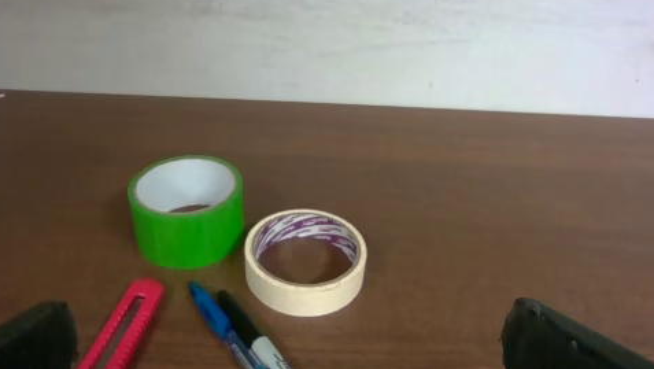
- Which one is closer to the lens, the point at (562,196) or the point at (7,102), in this image? Use a full sentence.
- Depth-wise, of the point at (562,196) and the point at (7,102), the nearer is the point at (562,196).
- Based on this photo, what's the distance between the point at (218,275) and the point at (258,243)? Use a full sentence.
- The segment joining the point at (218,275) and the point at (258,243) has a length of 3.8 centimeters.
- How far back from the lens is the point at (431,254)? Tell me briefly.
- The scene depth at the point at (431,254) is 36.7 centimeters.
